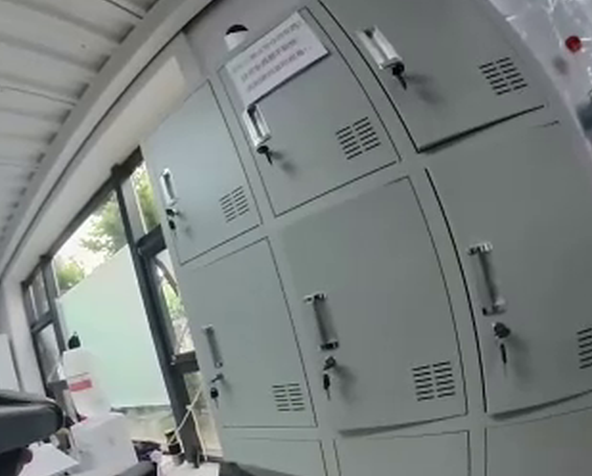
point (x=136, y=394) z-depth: 1.8 m.
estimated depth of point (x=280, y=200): 0.6 m.
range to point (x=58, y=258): 2.5 m.
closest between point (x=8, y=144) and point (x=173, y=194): Point (x=173, y=194).
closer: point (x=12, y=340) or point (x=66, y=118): Point (x=66, y=118).
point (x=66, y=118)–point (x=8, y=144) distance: 0.5 m.
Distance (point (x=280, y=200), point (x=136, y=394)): 2.1 m.
